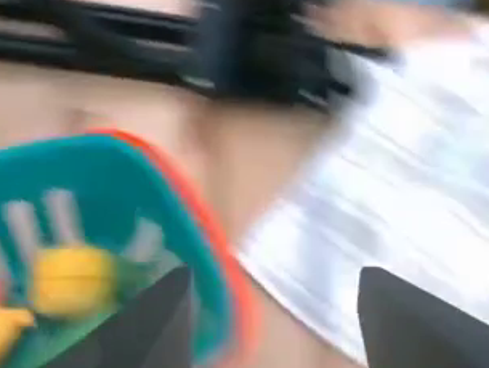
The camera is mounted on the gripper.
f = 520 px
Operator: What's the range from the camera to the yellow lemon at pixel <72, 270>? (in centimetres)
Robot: about 33 centimetres
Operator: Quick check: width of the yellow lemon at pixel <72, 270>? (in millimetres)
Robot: about 51 millimetres
